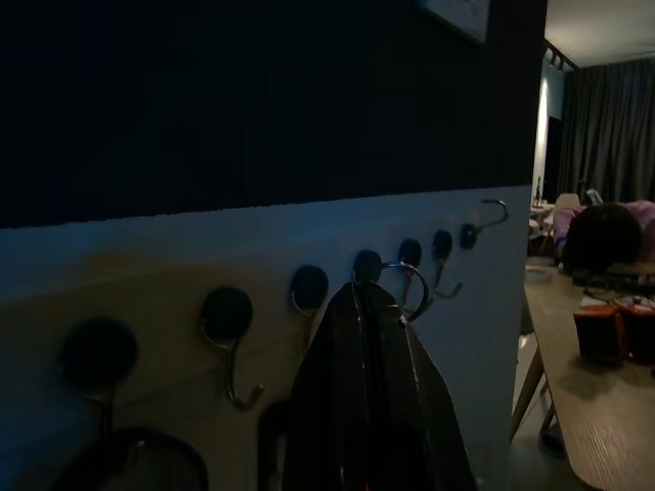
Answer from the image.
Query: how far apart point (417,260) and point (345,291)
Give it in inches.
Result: 7.2
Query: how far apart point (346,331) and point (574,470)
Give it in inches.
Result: 22.3
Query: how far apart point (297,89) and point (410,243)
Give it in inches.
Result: 4.8
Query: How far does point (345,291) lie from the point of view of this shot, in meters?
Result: 0.103
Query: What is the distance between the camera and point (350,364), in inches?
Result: 3.0
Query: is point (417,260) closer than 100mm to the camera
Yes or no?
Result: No.
